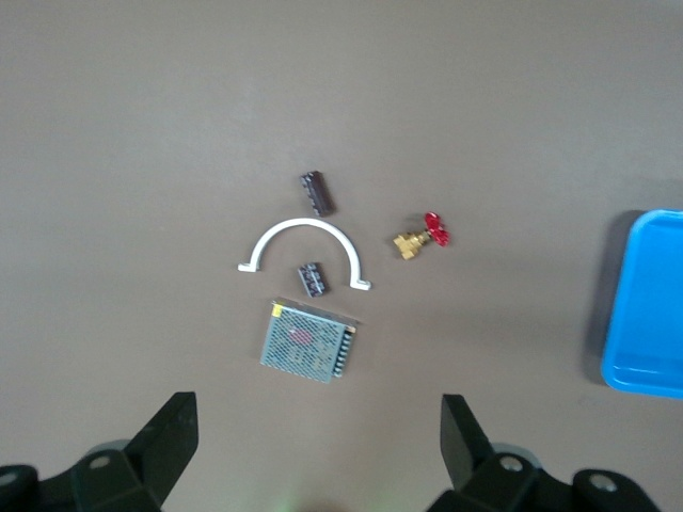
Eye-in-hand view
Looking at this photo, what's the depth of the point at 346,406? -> Around 26.4 inches
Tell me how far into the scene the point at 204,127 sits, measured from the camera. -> Around 24.4 inches
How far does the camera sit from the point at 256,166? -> Around 24.5 inches
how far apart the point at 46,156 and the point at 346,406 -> Around 24.5 inches
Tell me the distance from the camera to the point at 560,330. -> Around 24.4 inches
